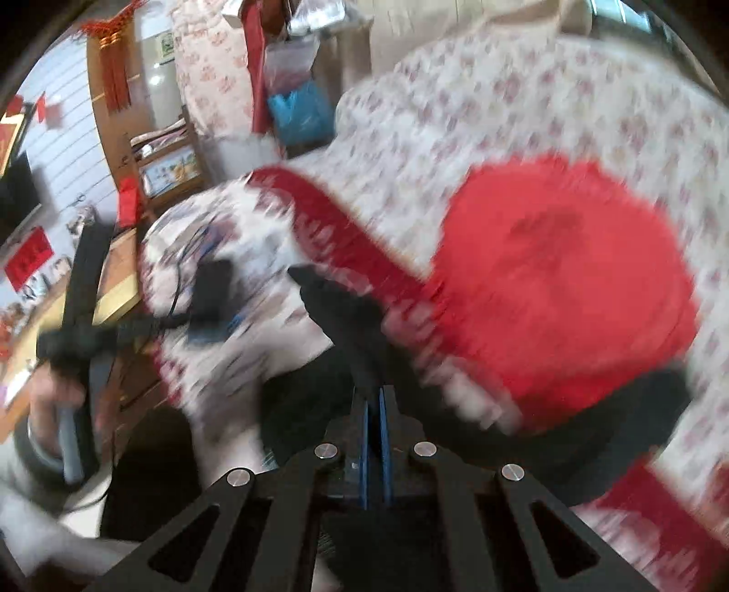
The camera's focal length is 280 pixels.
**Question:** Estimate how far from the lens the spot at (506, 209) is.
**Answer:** about 32.0 centimetres

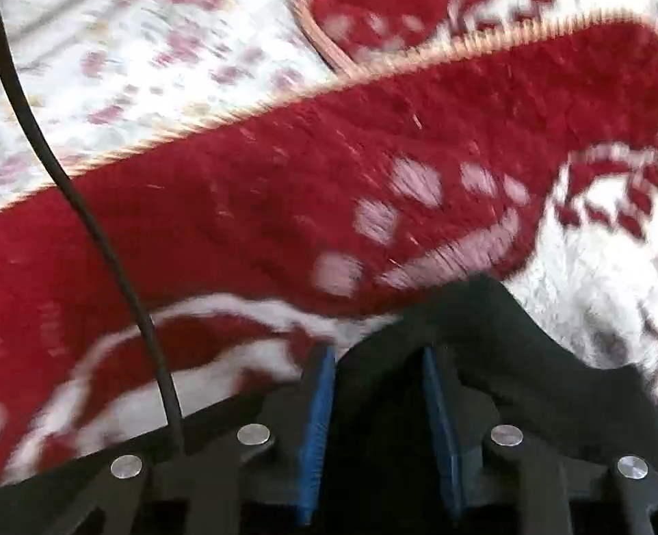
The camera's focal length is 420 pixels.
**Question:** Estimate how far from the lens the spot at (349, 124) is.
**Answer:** about 20.8 centimetres

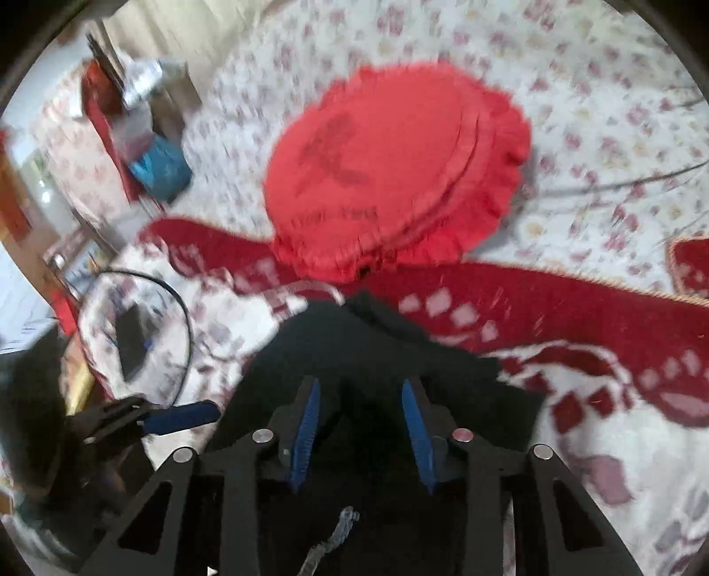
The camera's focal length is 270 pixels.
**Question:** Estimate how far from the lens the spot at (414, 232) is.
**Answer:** about 28.9 centimetres

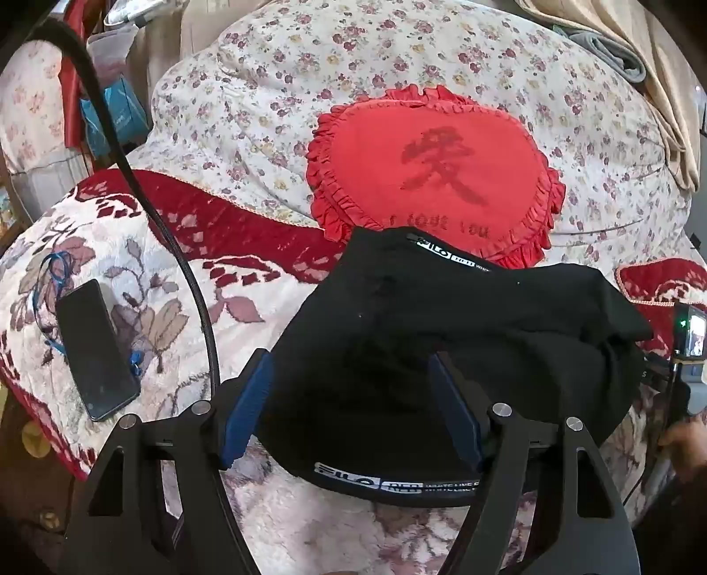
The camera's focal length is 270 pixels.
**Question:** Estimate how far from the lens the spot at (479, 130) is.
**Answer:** about 32.6 centimetres

